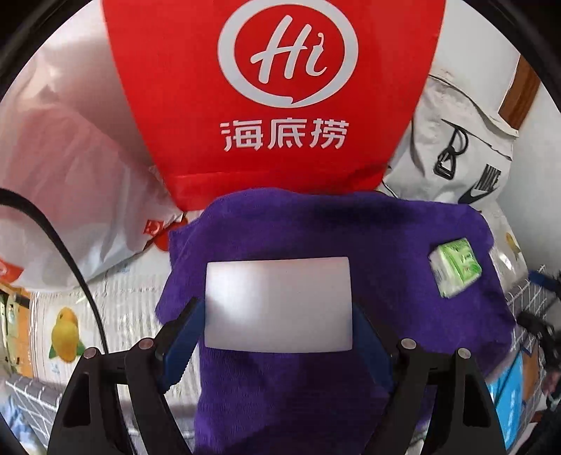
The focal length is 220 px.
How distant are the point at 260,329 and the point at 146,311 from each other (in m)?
0.126

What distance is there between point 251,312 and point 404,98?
187 mm

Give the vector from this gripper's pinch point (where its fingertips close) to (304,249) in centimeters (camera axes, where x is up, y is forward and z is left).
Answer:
(3.0, 5.8, -2.5)

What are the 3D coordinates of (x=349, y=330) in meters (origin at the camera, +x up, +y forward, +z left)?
(-0.046, 0.104, -0.039)

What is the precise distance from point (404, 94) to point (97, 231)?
26.7cm

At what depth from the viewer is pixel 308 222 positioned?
189 millimetres

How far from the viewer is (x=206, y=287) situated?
11.4 cm

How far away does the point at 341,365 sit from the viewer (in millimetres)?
146

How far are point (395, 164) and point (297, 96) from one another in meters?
0.160

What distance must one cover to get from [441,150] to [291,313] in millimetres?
231

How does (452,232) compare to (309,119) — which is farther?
(452,232)

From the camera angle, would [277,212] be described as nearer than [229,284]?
No

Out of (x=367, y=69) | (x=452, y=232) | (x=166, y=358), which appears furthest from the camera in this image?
(x=452, y=232)

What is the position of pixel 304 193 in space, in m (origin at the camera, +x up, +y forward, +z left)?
(0.049, 0.203, -0.027)

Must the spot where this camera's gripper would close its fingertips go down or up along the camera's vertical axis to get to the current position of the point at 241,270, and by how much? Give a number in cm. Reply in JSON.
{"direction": "up", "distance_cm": 2.0}

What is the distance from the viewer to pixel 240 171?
0.175 meters

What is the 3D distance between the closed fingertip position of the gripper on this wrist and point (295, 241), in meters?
0.070

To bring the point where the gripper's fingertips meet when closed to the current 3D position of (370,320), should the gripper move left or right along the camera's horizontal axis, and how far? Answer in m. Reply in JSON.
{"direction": "right", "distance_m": 0.041}

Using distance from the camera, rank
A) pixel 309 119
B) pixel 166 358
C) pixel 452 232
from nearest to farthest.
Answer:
pixel 166 358 < pixel 309 119 < pixel 452 232

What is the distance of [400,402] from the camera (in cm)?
4.0

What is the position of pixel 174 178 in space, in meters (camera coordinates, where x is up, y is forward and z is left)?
(0.059, 0.173, 0.093)

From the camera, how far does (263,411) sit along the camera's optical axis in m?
0.118

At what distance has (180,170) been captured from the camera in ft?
0.544

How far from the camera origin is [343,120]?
5.37 inches

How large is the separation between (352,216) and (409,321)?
0.116 metres

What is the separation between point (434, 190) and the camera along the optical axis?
0.198m

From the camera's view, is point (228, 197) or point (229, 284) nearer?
point (229, 284)
